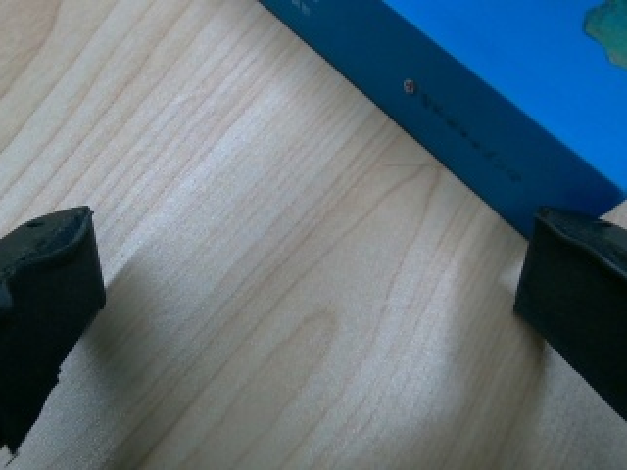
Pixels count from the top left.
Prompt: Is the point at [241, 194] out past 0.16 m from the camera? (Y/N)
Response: N

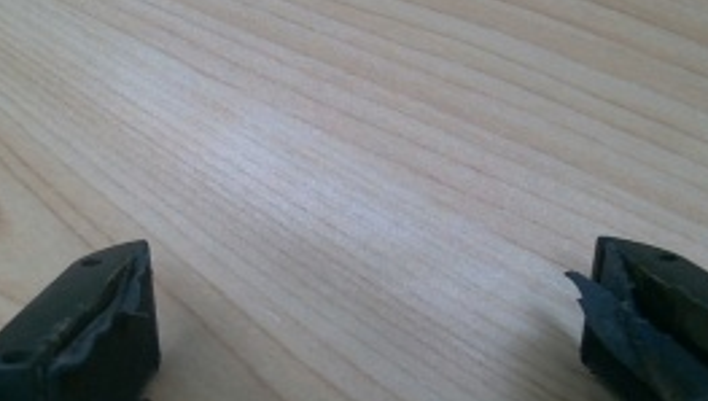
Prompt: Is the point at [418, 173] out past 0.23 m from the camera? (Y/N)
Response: N

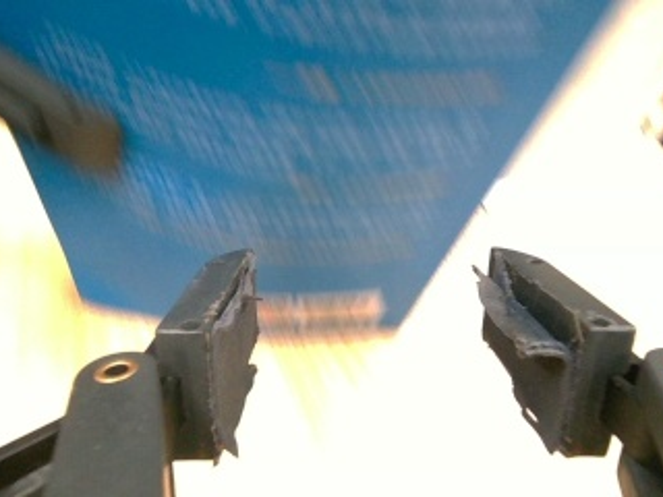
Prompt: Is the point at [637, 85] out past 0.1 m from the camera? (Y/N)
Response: Y

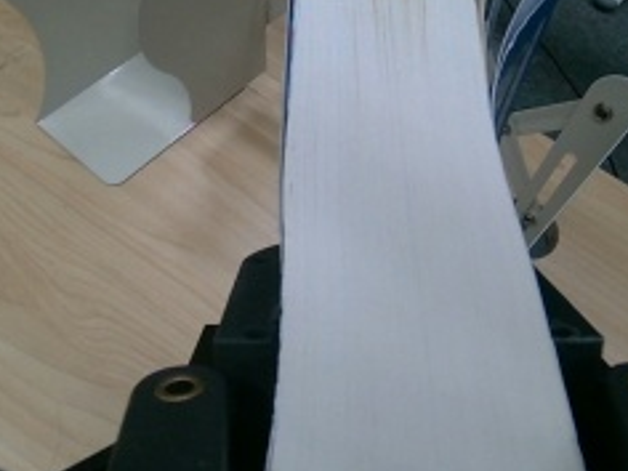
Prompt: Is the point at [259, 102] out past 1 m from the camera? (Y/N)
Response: N

